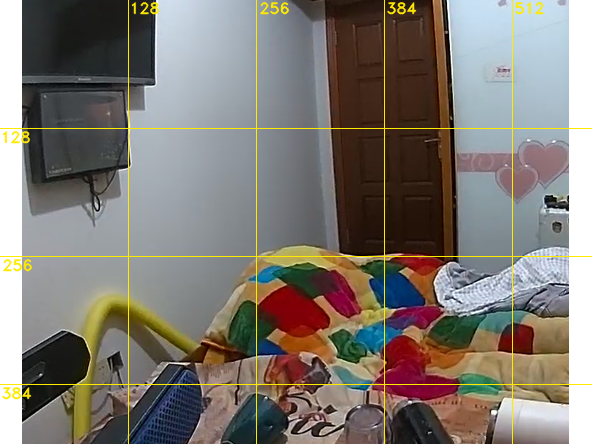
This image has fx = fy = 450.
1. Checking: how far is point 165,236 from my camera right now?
1.87 m
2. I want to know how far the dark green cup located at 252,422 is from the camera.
0.57 m
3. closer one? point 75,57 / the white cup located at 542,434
The white cup located at 542,434
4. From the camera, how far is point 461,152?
2.23 m
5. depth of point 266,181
2.63 m
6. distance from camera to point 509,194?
2.14 m
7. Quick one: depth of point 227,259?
2.27 m
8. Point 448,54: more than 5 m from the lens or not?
No
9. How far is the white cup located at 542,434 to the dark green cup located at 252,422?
0.38 m
